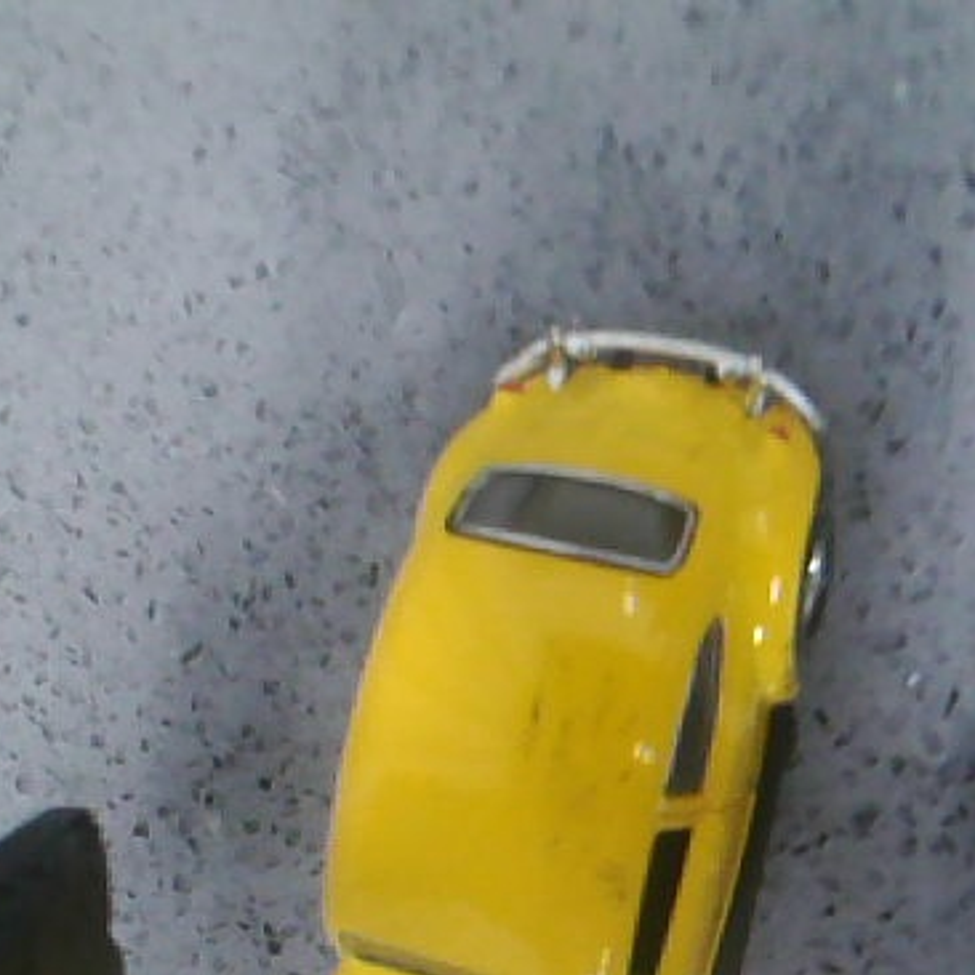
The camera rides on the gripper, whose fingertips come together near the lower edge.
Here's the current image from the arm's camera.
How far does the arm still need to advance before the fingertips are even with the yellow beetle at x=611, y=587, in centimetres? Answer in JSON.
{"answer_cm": 2.5}
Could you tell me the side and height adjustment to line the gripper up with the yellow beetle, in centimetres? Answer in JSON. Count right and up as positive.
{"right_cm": 0.6, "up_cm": 2.6}
